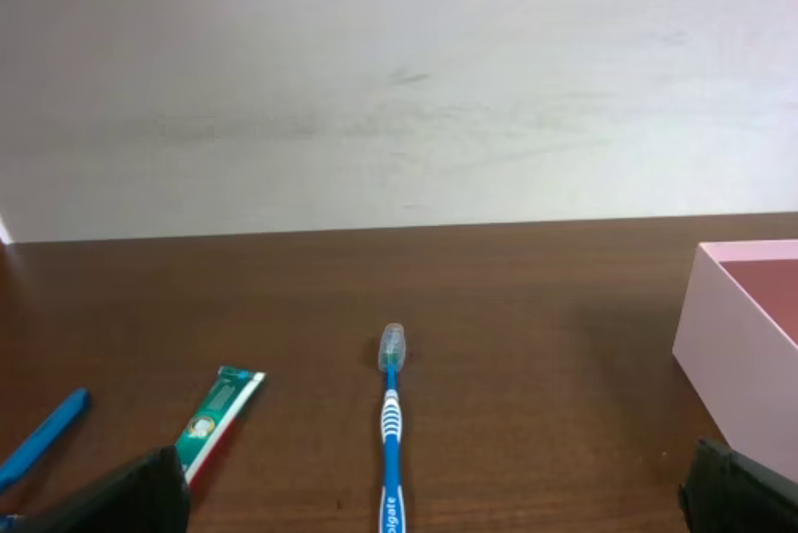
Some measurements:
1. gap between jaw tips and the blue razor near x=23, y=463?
I estimate 33.8 centimetres.
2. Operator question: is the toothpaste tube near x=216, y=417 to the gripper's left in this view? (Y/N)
Y.
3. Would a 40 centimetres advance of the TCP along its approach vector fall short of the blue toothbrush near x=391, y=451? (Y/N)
N.
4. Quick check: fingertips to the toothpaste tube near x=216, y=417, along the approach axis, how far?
Close to 19.2 centimetres.
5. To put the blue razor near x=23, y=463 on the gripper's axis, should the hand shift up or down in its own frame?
It's down.
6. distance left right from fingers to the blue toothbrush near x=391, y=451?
My estimate is 2.8 centimetres left.
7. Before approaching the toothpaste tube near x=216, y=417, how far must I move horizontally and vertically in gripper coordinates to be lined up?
You'd move 14.4 centimetres left and 15.1 centimetres down.
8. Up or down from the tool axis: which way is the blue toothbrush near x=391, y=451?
Move the gripper down.
